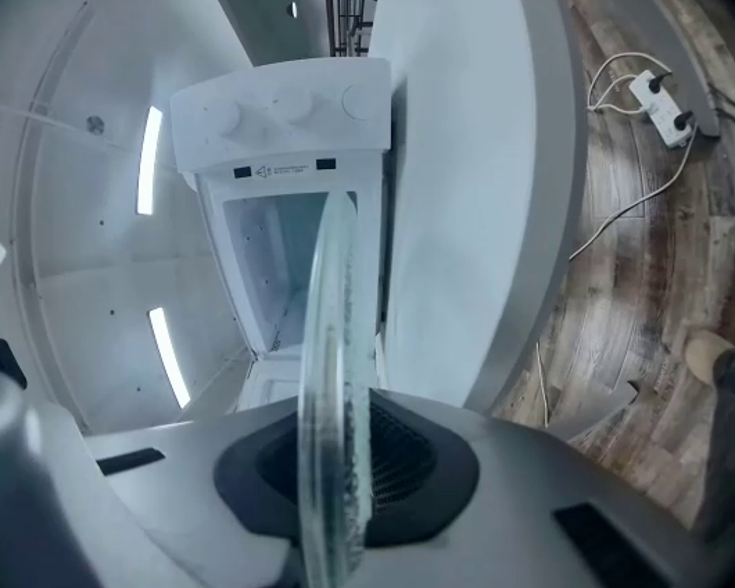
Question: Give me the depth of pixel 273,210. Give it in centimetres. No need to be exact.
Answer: About 43 centimetres.

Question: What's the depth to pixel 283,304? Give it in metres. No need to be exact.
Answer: Estimated at 0.49 metres.

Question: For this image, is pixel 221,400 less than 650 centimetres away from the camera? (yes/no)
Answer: Yes

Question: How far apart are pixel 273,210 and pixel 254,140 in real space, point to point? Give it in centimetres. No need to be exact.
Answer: About 29 centimetres, straight-line.

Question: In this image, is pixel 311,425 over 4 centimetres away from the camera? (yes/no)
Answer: Yes

